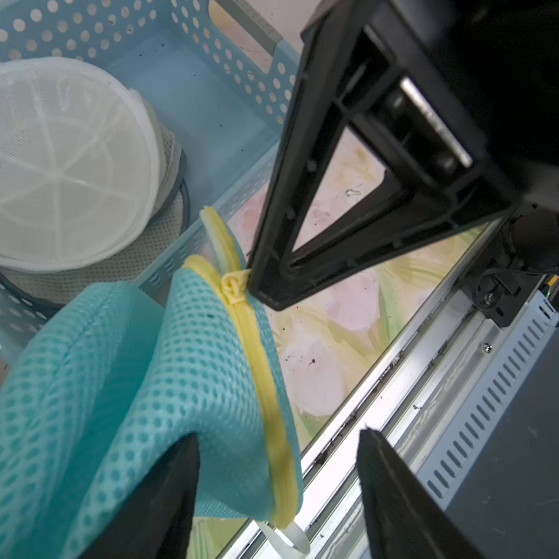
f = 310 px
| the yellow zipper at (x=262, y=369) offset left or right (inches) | left 0.2 |
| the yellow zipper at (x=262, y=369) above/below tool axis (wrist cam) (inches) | up 0.4 |
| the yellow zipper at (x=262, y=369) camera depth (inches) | 4.3 |
